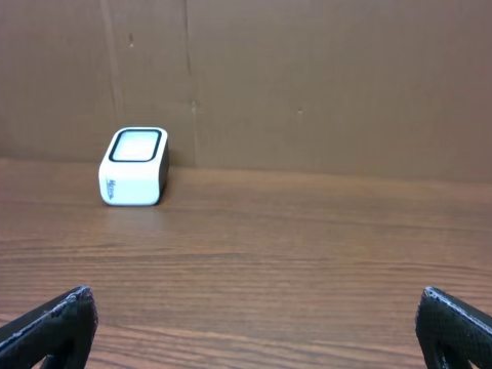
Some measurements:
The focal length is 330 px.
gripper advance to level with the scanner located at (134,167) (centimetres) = 38.3
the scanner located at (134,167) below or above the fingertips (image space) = above
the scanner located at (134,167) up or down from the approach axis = down
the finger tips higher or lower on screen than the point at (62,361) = higher
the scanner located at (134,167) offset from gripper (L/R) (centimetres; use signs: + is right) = -18.0
